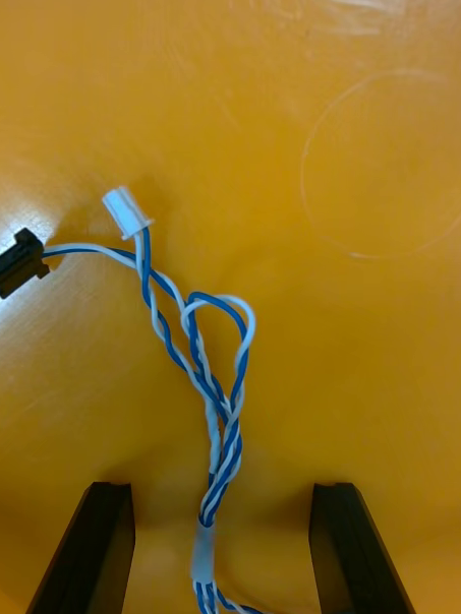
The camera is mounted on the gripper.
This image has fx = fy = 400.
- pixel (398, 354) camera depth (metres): 0.086
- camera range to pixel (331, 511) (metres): 0.089
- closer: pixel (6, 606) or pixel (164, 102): pixel (164, 102)
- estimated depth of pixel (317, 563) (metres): 0.095
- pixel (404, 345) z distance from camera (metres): 0.086
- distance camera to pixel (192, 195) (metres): 0.075
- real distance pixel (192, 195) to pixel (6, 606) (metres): 0.134
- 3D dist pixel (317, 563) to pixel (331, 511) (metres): 0.016
